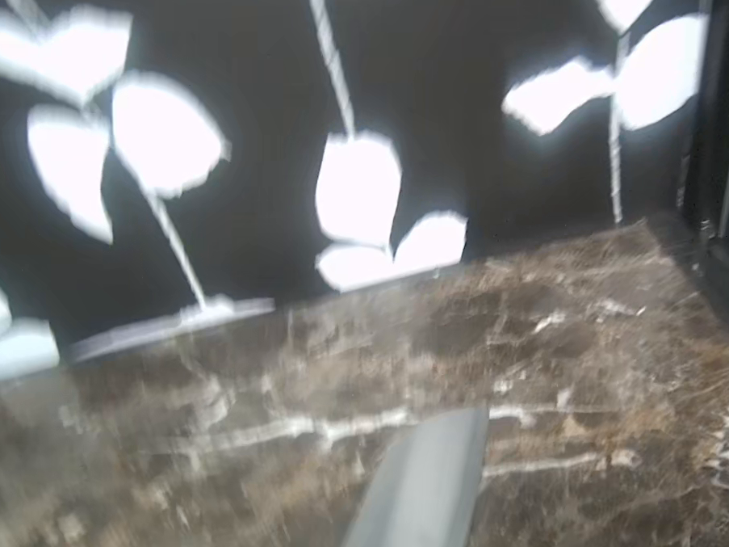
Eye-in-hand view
d(the surface at <452, 412>, the surface at <29, 258>): 353 mm
distance camera to the surface at <286, 343>: 398 mm
estimated depth of the surface at <452, 412>: 311 mm
larger camera distance the surface at <630, 27> or the surface at <29, 258>: the surface at <29, 258>
the surface at <293, 303> farther than the surface at <695, 397> by: 158 mm
the surface at <416, 33> camera range: 394 mm
